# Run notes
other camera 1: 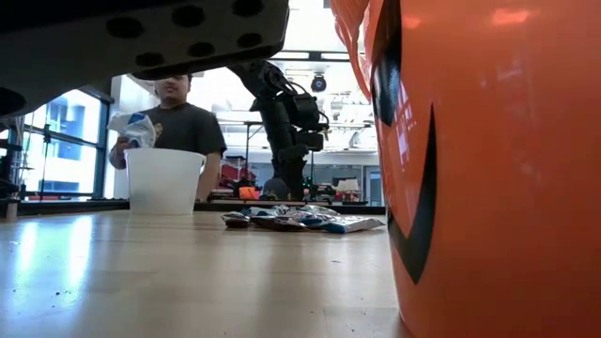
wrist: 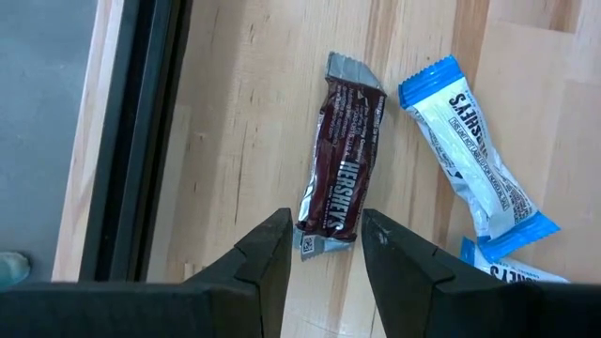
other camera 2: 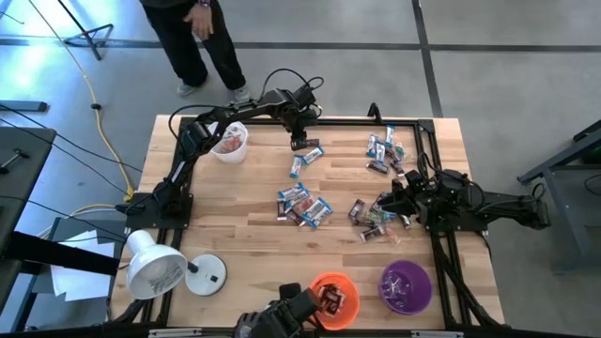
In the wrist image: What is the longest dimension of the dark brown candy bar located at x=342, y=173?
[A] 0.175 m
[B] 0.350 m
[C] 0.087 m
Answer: C
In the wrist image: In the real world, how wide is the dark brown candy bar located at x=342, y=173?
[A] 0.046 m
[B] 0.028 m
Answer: B
